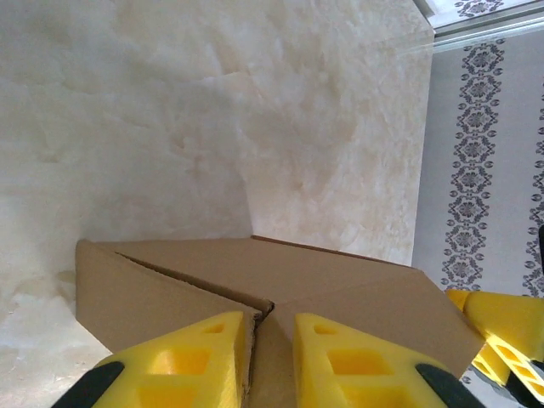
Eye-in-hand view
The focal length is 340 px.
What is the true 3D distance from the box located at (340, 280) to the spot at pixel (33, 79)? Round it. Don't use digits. Nineteen centimetres.
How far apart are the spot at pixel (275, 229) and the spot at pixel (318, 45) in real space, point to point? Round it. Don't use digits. Twenty-one centimetres.
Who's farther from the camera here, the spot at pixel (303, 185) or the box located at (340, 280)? The spot at pixel (303, 185).
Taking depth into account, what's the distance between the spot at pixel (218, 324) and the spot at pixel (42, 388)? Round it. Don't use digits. Eighteen centimetres.
